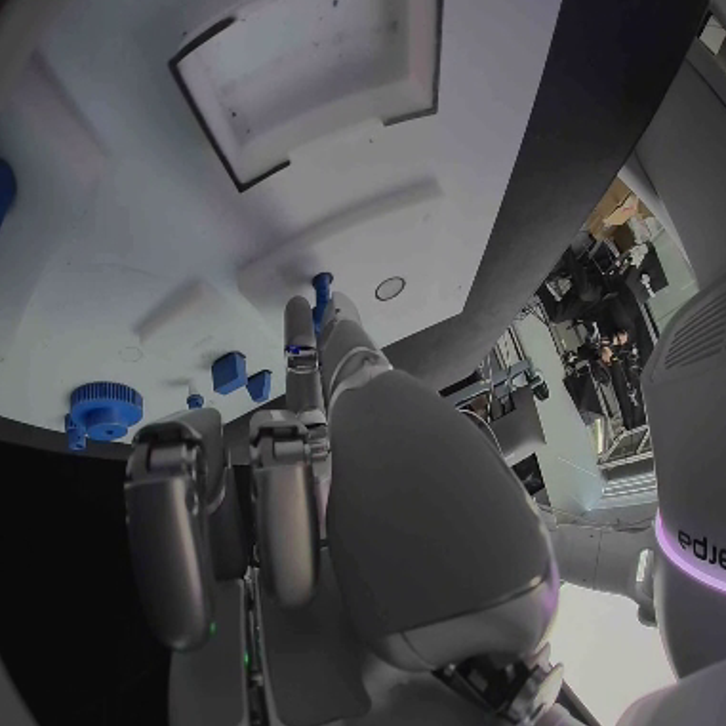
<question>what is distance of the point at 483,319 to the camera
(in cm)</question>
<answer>32.4</answer>
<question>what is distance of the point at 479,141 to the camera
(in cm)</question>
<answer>9.9</answer>
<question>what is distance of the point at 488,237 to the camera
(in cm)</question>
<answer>16.7</answer>
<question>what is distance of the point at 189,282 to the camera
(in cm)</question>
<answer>11.0</answer>
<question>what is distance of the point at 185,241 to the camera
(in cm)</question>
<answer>9.3</answer>
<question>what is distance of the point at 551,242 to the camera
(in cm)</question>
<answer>20.7</answer>
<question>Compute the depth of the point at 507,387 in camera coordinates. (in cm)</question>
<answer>152.0</answer>
